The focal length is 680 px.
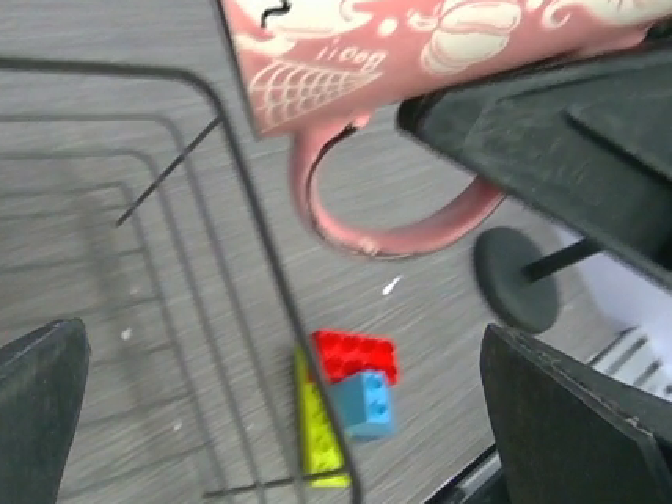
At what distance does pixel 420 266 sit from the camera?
592mm

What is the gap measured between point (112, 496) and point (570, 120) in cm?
30.5

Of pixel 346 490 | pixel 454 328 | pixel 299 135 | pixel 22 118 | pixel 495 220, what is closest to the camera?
pixel 299 135

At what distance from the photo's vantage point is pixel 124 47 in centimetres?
48.5

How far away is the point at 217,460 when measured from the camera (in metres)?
0.40

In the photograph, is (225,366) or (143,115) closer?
(225,366)

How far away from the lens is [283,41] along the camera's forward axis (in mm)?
131

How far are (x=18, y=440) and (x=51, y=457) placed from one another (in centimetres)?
1.7

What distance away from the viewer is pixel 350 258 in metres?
0.54

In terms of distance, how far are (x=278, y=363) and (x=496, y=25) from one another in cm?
34.7

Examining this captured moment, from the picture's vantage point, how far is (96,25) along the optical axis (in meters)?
0.48

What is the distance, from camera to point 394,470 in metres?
0.49

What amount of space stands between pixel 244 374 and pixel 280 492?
7.7 centimetres

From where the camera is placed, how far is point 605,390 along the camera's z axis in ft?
0.34

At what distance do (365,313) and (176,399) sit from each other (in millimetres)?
178

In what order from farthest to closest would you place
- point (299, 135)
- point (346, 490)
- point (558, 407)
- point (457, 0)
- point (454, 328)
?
point (454, 328) > point (346, 490) > point (299, 135) > point (457, 0) > point (558, 407)

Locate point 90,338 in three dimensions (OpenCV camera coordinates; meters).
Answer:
(-0.142, 0.050, 0.383)

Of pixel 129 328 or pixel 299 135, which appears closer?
pixel 299 135

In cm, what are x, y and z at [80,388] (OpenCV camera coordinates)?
(-5.5, 2.9, 14.2)

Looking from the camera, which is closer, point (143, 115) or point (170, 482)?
point (170, 482)

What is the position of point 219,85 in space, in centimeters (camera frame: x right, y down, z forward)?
(-9.2, -13.0, 52.7)

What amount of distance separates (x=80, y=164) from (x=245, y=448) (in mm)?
208

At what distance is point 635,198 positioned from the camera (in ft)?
0.58
